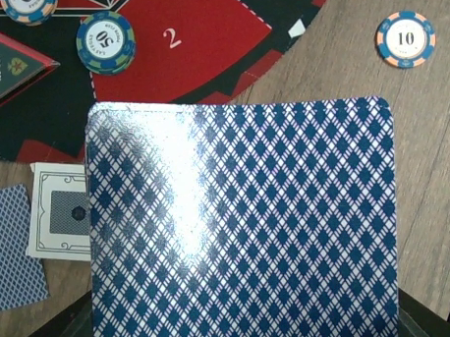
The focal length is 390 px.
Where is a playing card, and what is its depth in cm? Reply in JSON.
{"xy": [59, 219], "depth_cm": 25.7}
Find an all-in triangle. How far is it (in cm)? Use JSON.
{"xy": [5, 65], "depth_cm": 27.4}
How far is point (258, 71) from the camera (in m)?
0.271
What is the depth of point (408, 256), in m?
0.266
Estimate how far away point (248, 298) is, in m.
0.073
